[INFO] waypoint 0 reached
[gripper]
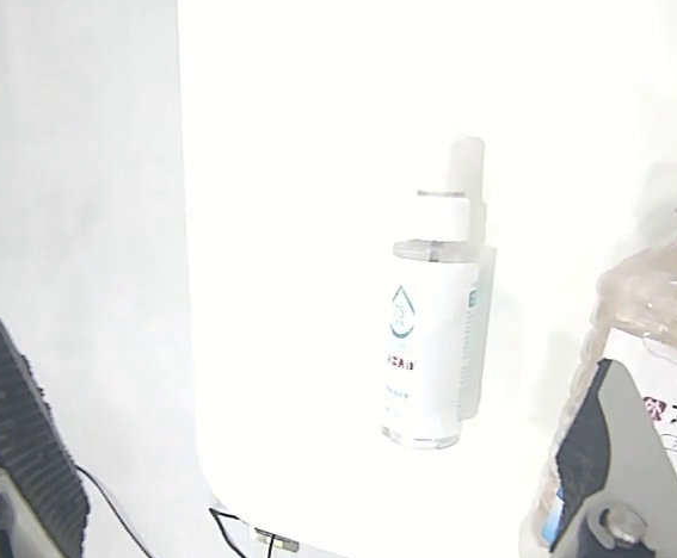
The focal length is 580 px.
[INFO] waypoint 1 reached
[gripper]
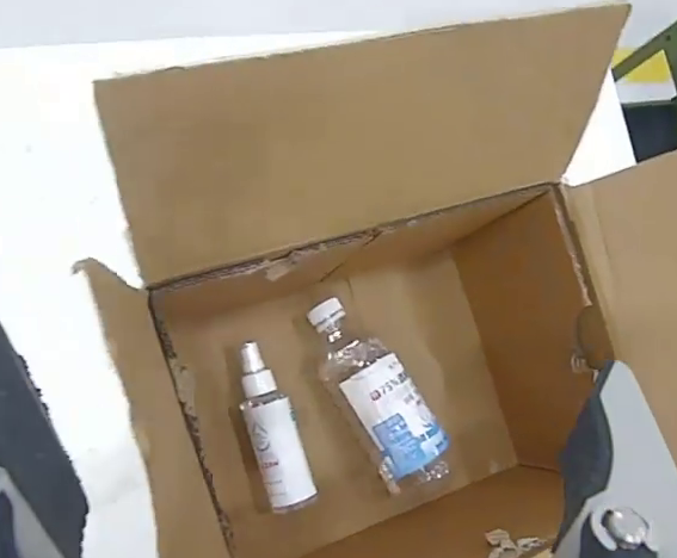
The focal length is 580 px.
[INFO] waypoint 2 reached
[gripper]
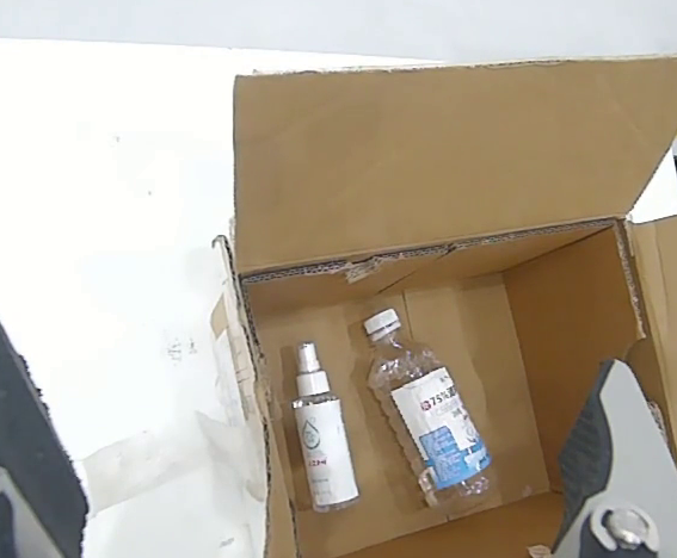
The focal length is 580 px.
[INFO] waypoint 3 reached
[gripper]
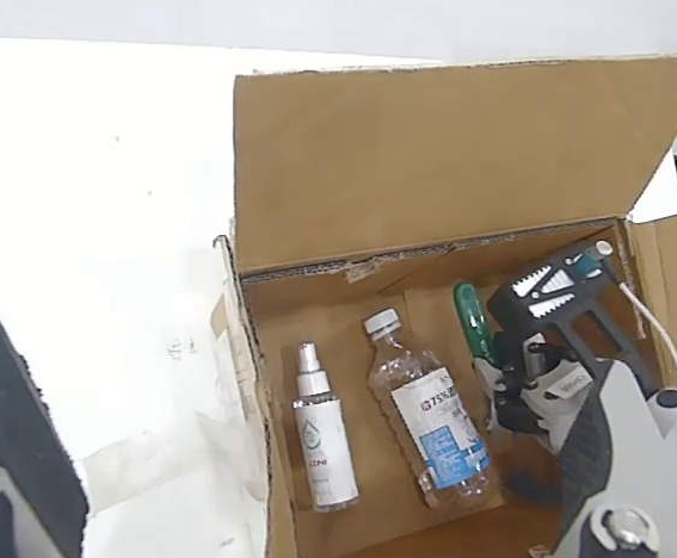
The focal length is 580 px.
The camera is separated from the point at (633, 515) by 85 mm.
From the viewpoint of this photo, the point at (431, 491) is 489 mm away.
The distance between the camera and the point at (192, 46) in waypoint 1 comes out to 538 mm.
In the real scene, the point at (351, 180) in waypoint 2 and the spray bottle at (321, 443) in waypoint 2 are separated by 229 mm, point to point.
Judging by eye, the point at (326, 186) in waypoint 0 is 303 mm from the camera.
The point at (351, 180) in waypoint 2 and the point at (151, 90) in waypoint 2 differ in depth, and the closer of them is the point at (351, 180) in waypoint 2.
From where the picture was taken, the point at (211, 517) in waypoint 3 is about 456 mm away.
